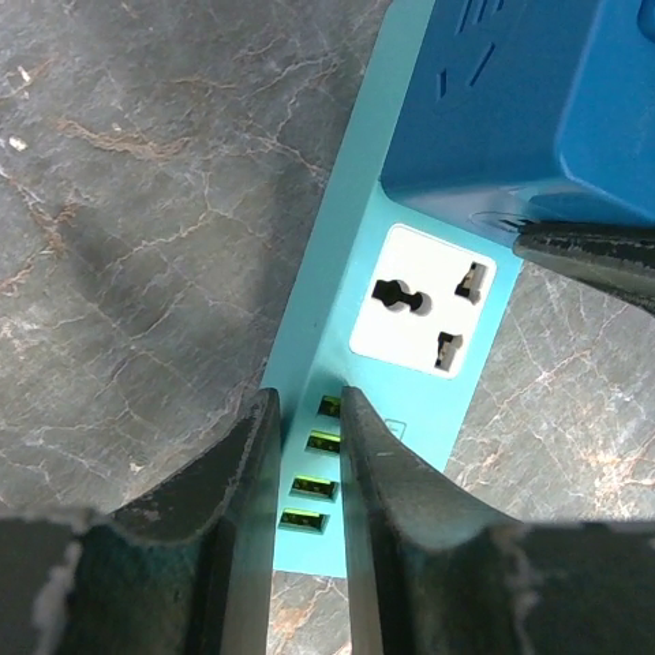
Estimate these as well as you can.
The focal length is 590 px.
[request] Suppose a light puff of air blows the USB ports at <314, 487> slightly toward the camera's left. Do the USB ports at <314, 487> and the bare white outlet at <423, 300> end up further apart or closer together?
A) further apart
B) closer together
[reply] A)
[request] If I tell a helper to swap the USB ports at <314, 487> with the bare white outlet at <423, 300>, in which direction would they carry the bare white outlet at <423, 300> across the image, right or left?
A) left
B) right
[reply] A)
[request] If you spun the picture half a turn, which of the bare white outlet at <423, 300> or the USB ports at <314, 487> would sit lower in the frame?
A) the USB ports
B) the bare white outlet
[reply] B)
